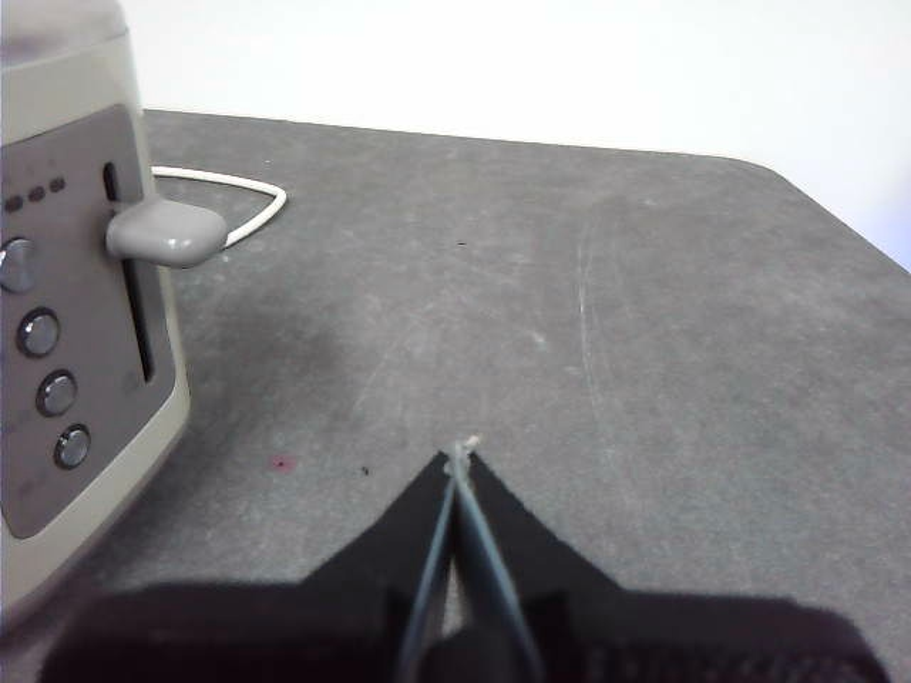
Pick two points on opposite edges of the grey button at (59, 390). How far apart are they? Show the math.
Real span ~ 1.2 cm
Endpoints: (40, 410), (71, 379)
Span in pixels = sqrt((71 - 40)**2 + (410 - 379)**2) = 44 px
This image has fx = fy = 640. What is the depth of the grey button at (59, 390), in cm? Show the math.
Distance = focal length * real span / span in pixels = 640 * 1.2 / 44 = 17.5 cm
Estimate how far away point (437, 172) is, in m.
0.618
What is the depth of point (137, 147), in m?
0.205
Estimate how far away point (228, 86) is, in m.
0.681
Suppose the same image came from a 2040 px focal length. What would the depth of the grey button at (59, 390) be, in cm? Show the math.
Distance = focal length * real span / span in pixels = 2040 * 1.2 / 44 = 55.6 cm
